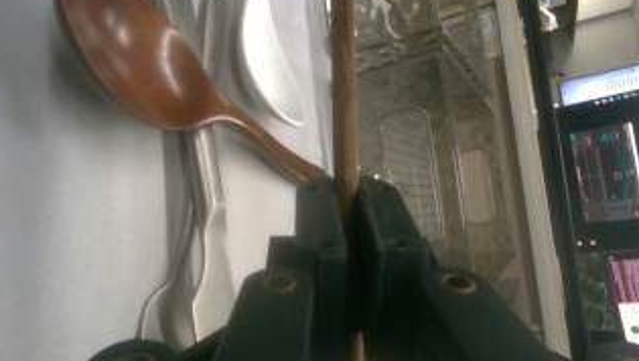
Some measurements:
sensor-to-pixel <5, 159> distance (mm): 113
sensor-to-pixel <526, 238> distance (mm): 1586
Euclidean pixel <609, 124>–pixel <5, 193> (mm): 2126
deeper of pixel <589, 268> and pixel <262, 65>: pixel <589, 268>
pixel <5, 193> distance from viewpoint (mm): 111
